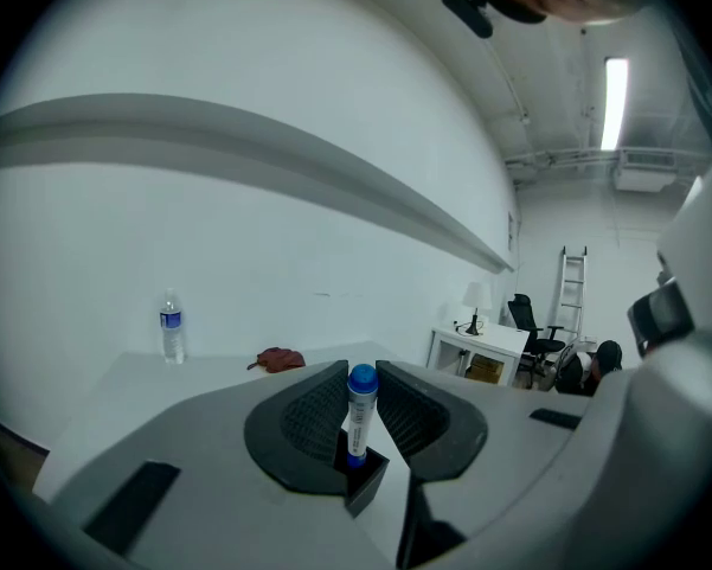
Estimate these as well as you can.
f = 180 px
Q1. Next: the spot at pixel (433, 341) or the spot at pixel (294, 143), which is closer to the camera?
A1. The spot at pixel (294, 143).

Q2. Determine whether the spot at pixel (282, 185) or the spot at pixel (430, 258) is closer to the camera.
A2. The spot at pixel (282, 185).

Q3. What's the depth of the spot at pixel (479, 225) in this frame? Round it.
A3. 109 centimeters.

Q4. what is distance between the spot at pixel (294, 143) and the spot at pixel (359, 373)
Round it.
A4. 60 centimeters.

Q5. Is the spot at pixel (440, 231) out past 200 centimeters from the camera? (yes/no)
A5. No.

